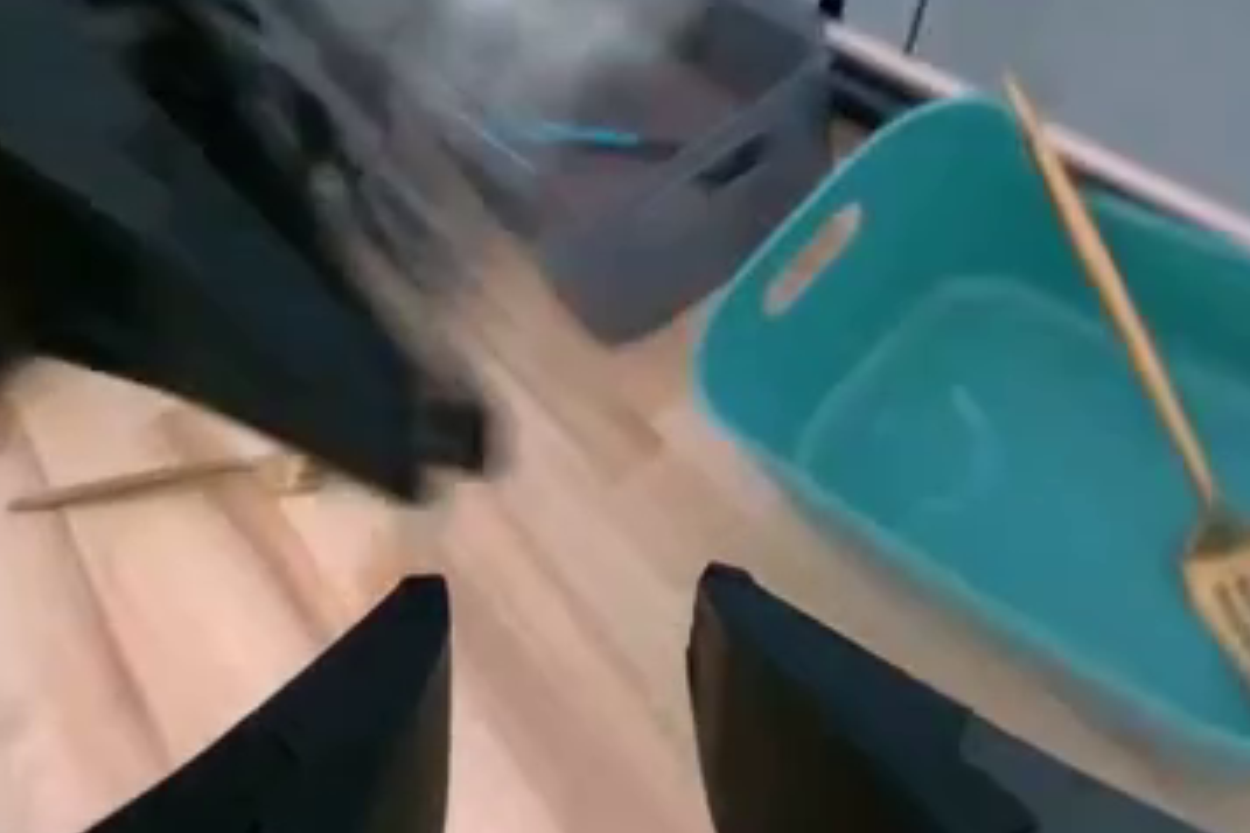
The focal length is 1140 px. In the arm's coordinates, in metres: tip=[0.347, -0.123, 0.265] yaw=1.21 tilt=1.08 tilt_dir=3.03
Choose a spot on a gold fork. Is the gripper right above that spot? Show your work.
Gold fork: at (1241, 582)
Spot straight below the gripper: below the picture
Gap right in the picture ~ 0.113 m
Gap up in the picture ~ 0.111 m
Picture right, in the arm's axes = (cos(yaw), sin(yaw)) = (cos(1.21), sin(1.21)) = (0.353, 0.936)
Picture up, in the arm's axes = (-sin(yaw), cos(yaw)) = (-0.936, 0.353)
Move = gap right * picture right + gap up * picture up = 0.113 * (0.353, 0.936) + 0.111 * (-0.936, 0.353) = (-0.064, 0.145) m
Target = tip + move = (0.347, -0.123) + (-0.064, 0.145) = (0.283, 0.022) m
Distance to move = sqrt((-0.064)**2 + 0.145**2) = 0.158 m
Lined up (within 0.02 m)? 0.158 >= 0.02, so no
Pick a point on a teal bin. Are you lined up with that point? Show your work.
Teal bin: at (922, 383)
Spot straight below the gripper: below the picture
Gap right in the picture ~ 0.047 m
Gap up in the picture ~ 0.205 m
Picture right, in the arm's axes = (cos(yaw), sin(yaw)) = (cos(1.21), sin(1.21)) = (0.353, 0.936)
Picture up, in the arm's axes = (-sin(yaw), cos(yaw)) = (-0.936, 0.353)
Move = gap right * picture right + gap up * picture up = 0.047 * (0.353, 0.936) + 0.205 * (-0.936, 0.353) = (-0.175, 0.116) m
Target = tip + move = (0.347, -0.123) + (-0.175, 0.116) = (0.172, -0.007) m
Distance to move = sqrt((-0.175)**2 + 0.116**2) = 0.210 m
Lined up (within 0.02 m)? 0.210 >= 0.02, so no
